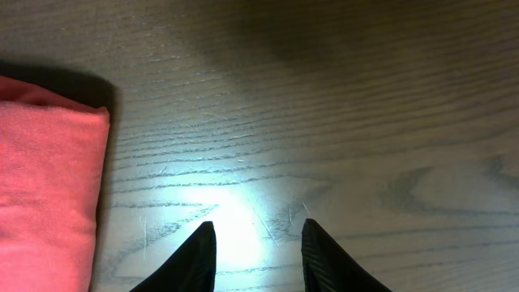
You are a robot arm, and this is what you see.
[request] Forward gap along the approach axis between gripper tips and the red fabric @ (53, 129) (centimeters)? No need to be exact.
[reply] Looks like 7 cm.
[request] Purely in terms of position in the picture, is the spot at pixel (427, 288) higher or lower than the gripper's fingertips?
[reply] The spot at pixel (427, 288) is lower in the picture.
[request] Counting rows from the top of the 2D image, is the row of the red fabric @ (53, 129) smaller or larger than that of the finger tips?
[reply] The row number is smaller for the red fabric @ (53, 129).
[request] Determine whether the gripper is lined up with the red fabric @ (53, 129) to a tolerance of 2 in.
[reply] no
